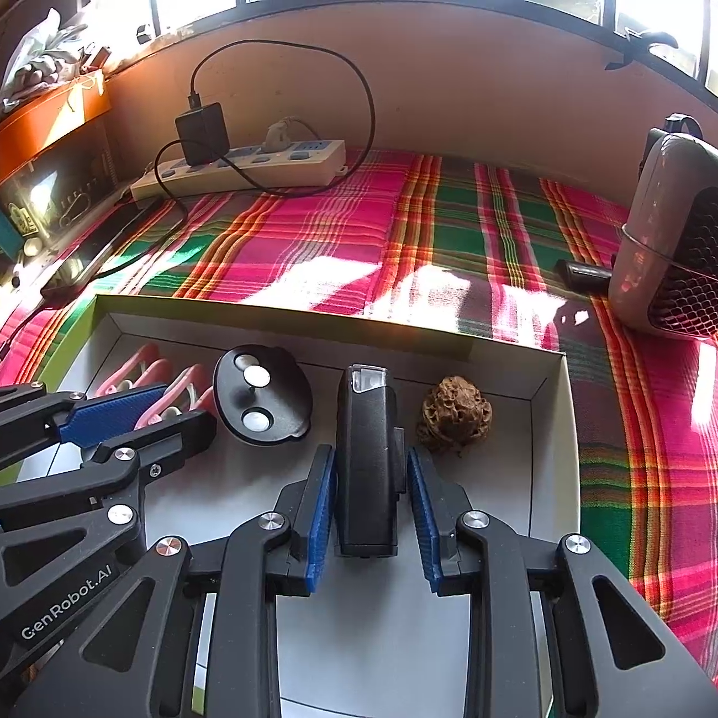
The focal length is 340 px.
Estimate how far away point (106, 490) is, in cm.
7.0
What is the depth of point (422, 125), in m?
0.306
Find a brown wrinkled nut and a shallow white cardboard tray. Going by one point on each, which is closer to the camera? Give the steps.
Brown wrinkled nut: at (455, 412), depth ≈ 11.2 cm
Shallow white cardboard tray: at (375, 647), depth ≈ 8.9 cm
Comparison: 8.9 < 11.2
Answer: shallow white cardboard tray
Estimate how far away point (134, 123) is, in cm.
31.3
